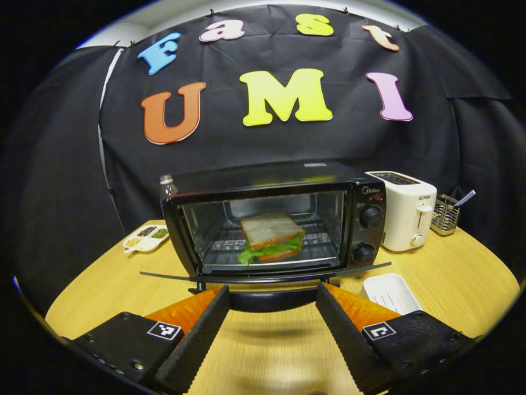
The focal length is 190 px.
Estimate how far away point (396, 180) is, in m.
0.34
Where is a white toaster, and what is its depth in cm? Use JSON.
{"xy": [411, 194], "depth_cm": 26.5}
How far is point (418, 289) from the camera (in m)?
0.21
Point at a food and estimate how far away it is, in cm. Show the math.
Location: (271, 232)
Endpoints: (247, 239), (305, 232)
Apparent size = sqrt((305 - 247)**2 + (239 - 232)**2) = 58 px
Actual size ~ 9.6 cm
Depth = focal length * actual size / apparent size = 190 * 9.6 / 58 = 31.4 cm
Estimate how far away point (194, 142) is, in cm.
61.5
